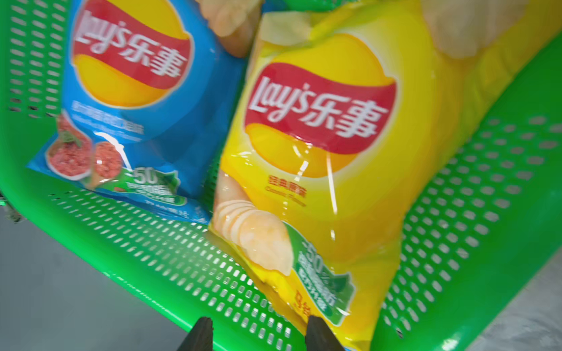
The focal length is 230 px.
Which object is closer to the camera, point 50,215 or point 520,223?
point 520,223

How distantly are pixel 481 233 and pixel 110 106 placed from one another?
9.18 inches

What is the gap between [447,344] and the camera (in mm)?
121

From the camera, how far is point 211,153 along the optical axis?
0.200 meters

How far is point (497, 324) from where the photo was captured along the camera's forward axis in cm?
20.2

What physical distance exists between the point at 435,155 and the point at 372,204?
4.2cm

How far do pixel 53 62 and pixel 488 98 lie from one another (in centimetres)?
32.4

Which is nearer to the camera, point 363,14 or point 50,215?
point 363,14

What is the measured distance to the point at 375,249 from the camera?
0.452ft

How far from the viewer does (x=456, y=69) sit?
0.129 metres

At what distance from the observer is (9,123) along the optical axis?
7.01 inches

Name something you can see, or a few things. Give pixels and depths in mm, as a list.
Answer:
- blue chips bag [128, 88]: 147 mm
- yellow chips bag [330, 140]: 126 mm

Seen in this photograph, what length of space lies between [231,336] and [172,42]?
0.195m

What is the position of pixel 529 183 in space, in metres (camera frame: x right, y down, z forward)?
(0.116, 0.004, 0.118)

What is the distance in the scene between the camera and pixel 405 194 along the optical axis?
5.18 inches

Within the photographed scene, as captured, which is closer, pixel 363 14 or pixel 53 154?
pixel 363 14

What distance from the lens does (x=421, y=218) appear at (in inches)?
6.29

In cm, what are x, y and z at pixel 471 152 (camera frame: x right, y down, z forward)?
(11.2, -1.2, 14.7)
